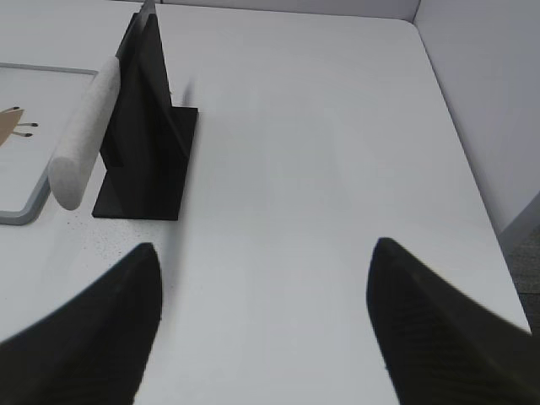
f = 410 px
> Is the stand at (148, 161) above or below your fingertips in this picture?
above
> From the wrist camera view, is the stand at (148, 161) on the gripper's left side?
yep
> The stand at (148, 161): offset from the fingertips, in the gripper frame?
left 10.7 centimetres, down 6.6 centimetres, forward 26.8 centimetres
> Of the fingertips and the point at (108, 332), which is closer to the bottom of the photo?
the point at (108, 332)
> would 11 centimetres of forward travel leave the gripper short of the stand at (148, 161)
yep
